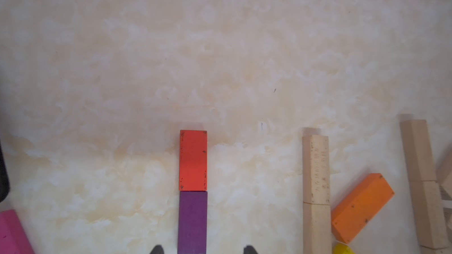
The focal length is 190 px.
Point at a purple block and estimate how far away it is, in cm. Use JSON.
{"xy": [193, 200], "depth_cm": 19.7}
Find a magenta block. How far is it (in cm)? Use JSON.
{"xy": [4, 250], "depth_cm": 16.8}
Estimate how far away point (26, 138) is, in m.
0.20
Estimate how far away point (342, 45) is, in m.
0.27
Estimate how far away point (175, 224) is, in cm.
20.5
